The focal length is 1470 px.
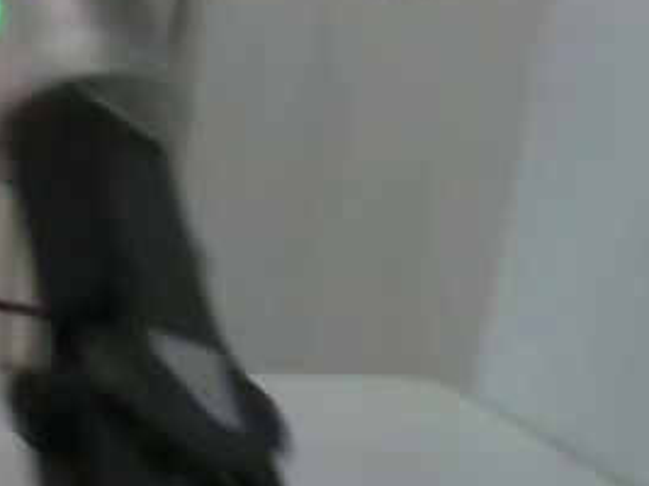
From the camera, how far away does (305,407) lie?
81.8 centimetres

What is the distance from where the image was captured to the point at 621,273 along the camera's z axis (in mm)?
775

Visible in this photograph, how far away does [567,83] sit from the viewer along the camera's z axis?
0.835 meters

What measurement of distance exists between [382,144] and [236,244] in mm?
383

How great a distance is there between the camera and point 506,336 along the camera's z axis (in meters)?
0.878

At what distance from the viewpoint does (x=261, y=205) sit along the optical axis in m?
1.632

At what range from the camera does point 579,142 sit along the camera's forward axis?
820 mm

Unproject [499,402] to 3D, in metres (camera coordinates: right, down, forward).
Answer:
(0.105, 0.095, 0.879)

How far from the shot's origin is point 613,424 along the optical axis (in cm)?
77.1

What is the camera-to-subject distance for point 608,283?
2.578ft

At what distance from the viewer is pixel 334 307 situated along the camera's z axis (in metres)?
1.440

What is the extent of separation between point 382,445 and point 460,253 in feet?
1.533

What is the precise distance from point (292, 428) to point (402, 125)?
0.592 meters

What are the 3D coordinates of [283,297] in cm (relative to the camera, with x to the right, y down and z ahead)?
(-4.4, 5.8, 156.1)

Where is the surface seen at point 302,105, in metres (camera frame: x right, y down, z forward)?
(-0.023, -0.143, 1.533)
